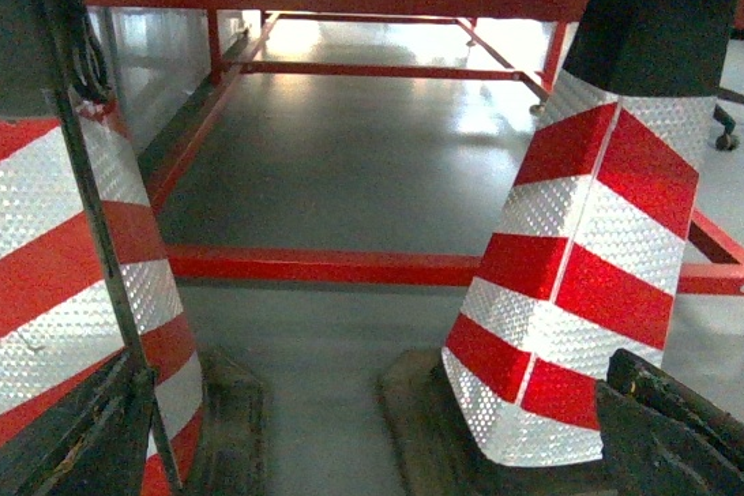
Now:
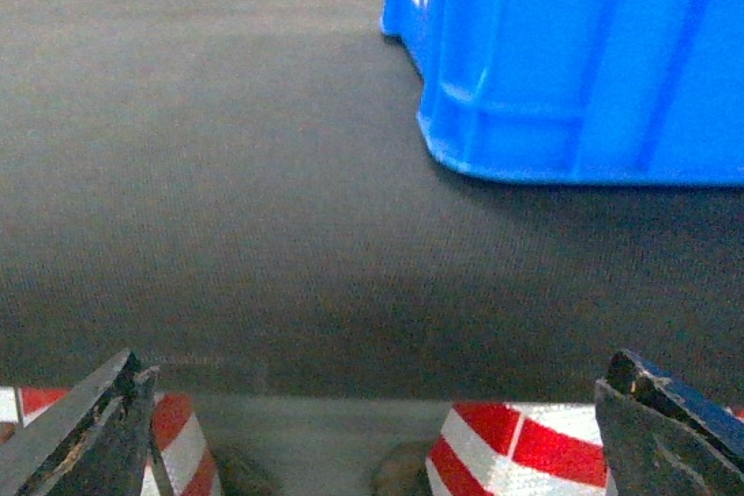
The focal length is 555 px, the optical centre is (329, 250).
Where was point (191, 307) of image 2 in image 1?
out of view
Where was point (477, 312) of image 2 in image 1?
out of view
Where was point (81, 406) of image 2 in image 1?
on the gripper
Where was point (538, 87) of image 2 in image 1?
out of view
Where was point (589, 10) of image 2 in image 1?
out of view
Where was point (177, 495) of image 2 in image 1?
[140, 327]
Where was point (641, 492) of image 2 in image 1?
on the gripper
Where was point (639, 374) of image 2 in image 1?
on the gripper
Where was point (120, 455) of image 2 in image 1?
on the gripper
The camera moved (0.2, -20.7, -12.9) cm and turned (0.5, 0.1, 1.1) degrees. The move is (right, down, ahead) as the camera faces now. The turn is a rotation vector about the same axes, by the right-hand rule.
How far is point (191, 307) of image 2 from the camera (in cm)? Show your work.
Same point in image 1: out of view, so can't triangulate
Depth by eye: about 19.1 cm
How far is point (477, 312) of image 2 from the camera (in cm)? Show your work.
Same point in image 1: out of view, so can't triangulate
Depth by eye: about 18.8 cm
